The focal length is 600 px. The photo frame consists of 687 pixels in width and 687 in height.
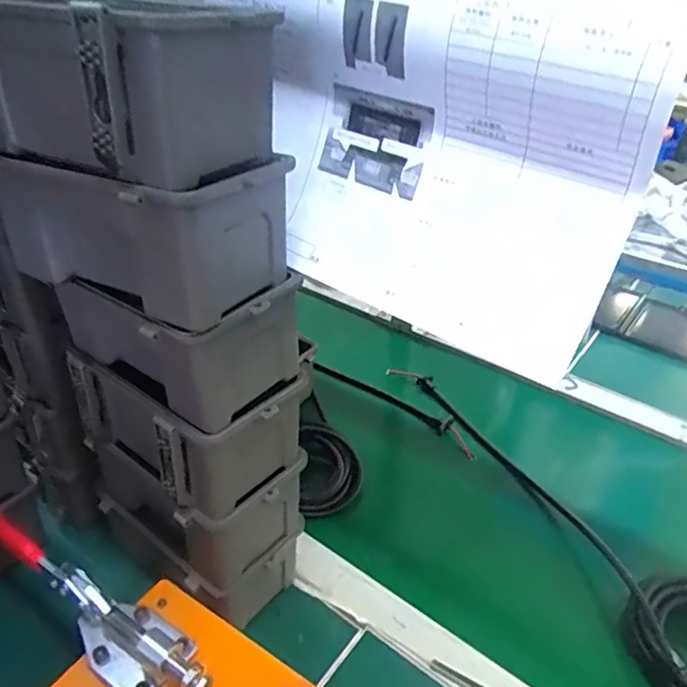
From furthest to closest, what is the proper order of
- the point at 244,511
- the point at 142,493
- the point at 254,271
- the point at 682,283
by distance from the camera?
the point at 682,283 → the point at 142,493 → the point at 244,511 → the point at 254,271

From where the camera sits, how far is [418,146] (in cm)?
35.3

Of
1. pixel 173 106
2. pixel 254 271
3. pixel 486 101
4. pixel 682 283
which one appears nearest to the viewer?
pixel 173 106

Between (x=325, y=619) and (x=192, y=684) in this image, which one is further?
(x=325, y=619)

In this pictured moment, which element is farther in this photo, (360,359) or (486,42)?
(360,359)

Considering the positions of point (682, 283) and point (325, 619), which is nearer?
point (325, 619)

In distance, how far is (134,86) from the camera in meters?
0.265

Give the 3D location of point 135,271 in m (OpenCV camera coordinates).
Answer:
(-0.118, -0.041, 0.335)

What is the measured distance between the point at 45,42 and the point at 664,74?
0.894 feet

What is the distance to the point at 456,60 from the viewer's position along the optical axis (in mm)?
307

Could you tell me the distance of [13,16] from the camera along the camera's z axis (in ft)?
0.854

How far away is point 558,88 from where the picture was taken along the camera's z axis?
28.1 centimetres

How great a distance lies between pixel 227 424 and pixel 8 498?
247 millimetres

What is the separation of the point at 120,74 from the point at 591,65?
211 millimetres

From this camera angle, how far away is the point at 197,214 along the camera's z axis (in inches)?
11.34

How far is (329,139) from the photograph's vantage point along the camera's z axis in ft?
1.260

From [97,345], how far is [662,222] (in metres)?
1.231

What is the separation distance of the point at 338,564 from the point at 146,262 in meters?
0.357

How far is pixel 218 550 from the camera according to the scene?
0.427 m

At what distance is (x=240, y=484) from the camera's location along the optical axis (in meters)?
0.416

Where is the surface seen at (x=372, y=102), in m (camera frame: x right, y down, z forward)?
(0.018, -0.147, 0.359)

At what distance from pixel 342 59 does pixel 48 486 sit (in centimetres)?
45.9

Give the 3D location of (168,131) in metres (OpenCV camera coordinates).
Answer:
(-0.083, -0.100, 0.278)
